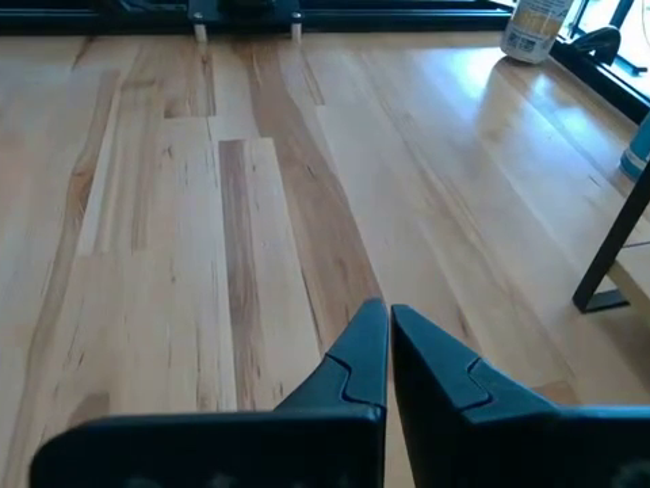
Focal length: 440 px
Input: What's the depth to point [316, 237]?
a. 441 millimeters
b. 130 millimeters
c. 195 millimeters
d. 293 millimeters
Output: d
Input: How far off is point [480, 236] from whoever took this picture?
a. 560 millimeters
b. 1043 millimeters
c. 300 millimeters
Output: c
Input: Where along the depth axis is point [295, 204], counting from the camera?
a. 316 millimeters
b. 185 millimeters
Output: a
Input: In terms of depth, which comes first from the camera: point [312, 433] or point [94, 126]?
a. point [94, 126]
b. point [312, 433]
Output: b
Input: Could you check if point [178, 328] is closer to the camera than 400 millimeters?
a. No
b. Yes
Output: b
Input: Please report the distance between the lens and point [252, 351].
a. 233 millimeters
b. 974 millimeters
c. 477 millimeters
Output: a
